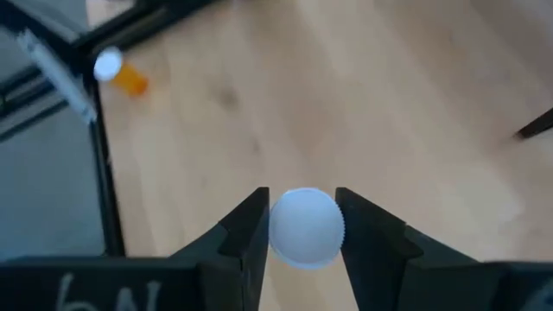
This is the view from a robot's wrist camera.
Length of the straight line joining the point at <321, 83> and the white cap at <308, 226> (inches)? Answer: 12.8 inches
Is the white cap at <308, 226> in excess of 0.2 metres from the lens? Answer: No
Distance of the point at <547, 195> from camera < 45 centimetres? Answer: Yes
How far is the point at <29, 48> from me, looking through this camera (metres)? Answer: 0.423 metres
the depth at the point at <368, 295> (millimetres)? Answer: 76 millimetres
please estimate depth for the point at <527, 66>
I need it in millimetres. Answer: 324 millimetres
